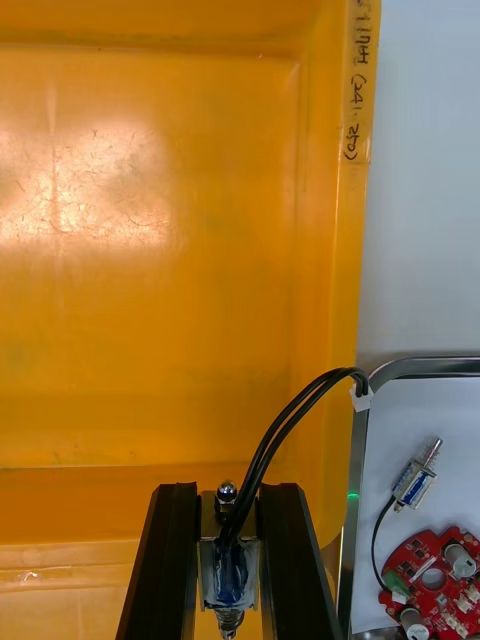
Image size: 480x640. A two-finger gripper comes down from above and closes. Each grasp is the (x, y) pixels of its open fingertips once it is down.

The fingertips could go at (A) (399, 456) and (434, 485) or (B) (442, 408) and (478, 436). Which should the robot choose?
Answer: A

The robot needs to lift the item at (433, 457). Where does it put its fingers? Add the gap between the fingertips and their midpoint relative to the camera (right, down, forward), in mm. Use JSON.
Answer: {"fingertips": [[395, 460], [434, 484]], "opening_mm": 39, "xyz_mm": [137, 121, 289]}

